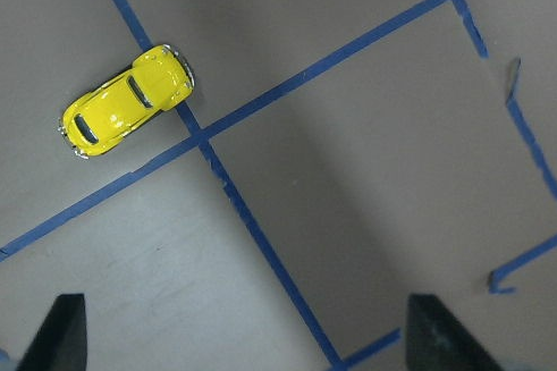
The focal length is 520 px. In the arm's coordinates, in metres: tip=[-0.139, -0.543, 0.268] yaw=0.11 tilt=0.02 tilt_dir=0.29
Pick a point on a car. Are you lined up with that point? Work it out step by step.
Car: at (157, 82)
Going straight down, the gripper lands at: (210, 155)
Gap right in the image ≈ -0.039 m
Gap up in the image ≈ 0.062 m
Image right, in the arm's axes = (cos(yaw), sin(yaw)) = (cos(0.11), sin(0.11)) = (0.994, 0.110)
Image up, in the arm's axes = (-sin(yaw), cos(yaw)) = (-0.110, 0.994)
Move = gap right * image right + gap up * image up = -0.039 * (0.994, 0.110) + 0.062 * (-0.110, 0.994) = (-0.046, 0.057) m
Target = tip + move = (-0.139, -0.543) + (-0.046, 0.057) = (-0.185, -0.486) m
Length of the move = sqrt((-0.046)^2 + 0.057^2) = 0.073 m
Lined up (within 0.02 m)? 0.073 >= 0.02, so no
